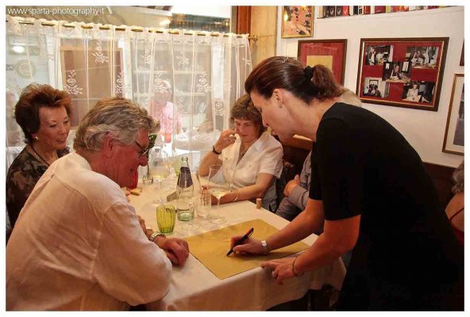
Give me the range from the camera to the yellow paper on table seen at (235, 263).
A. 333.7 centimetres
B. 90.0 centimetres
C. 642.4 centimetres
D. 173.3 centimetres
D. 173.3 centimetres
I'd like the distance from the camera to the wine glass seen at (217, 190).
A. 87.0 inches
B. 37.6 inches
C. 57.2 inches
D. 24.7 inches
A. 87.0 inches
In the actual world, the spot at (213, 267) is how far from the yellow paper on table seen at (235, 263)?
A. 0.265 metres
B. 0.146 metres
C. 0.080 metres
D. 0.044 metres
C. 0.080 metres
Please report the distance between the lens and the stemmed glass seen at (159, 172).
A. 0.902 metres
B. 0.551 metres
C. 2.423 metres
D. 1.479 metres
C. 2.423 metres
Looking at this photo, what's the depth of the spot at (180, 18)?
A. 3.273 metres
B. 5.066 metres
A. 3.273 metres
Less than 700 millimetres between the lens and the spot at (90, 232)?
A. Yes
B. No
B. No
